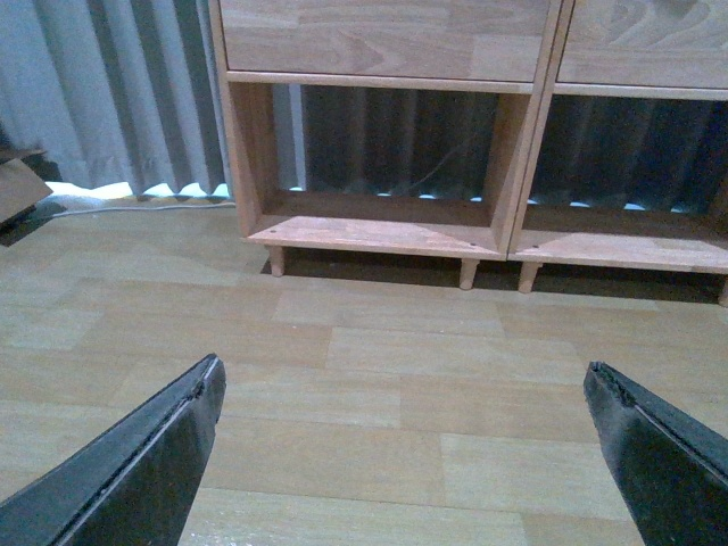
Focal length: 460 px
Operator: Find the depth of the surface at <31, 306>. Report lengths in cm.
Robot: 102.3cm
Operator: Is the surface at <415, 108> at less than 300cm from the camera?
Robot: yes
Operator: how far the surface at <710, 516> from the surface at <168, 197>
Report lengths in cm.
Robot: 157.3cm
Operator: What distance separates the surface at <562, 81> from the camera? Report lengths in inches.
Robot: 31.0in
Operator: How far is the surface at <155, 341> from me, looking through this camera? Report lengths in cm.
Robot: 92.9cm
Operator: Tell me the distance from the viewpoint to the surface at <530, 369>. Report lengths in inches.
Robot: 34.6in
